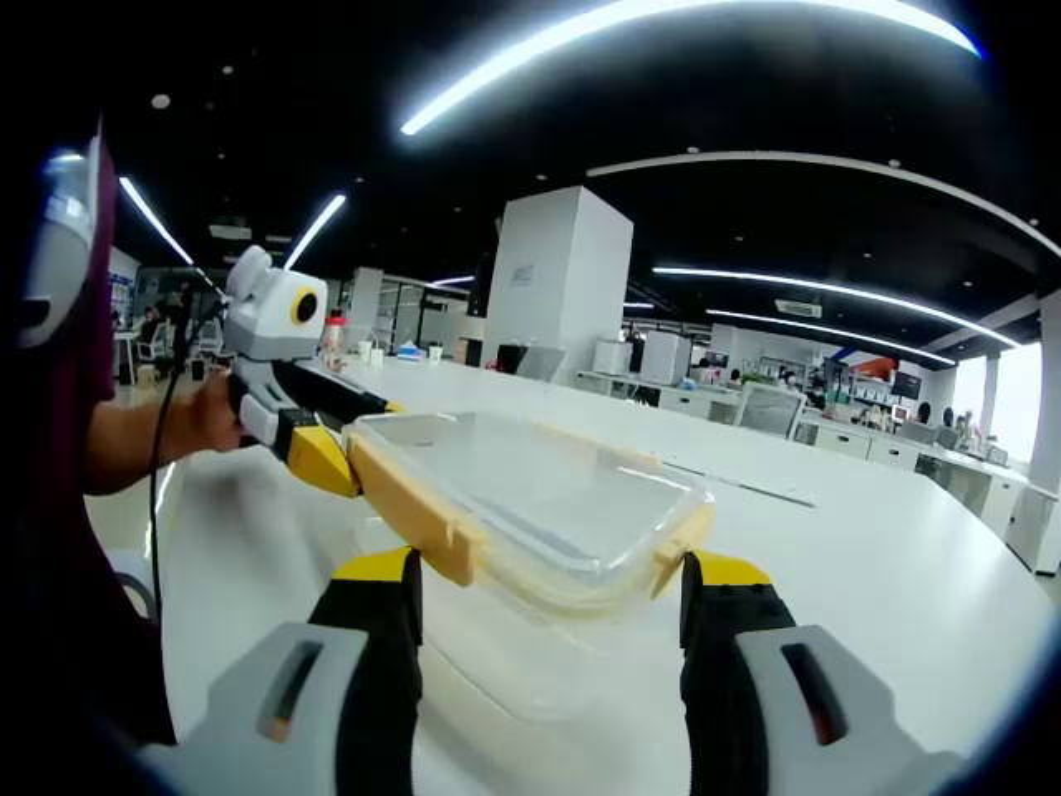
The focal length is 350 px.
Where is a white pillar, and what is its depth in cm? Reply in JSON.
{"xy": [557, 289], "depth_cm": 317.8}
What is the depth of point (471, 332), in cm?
409.2
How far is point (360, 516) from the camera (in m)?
0.24
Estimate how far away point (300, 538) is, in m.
0.18
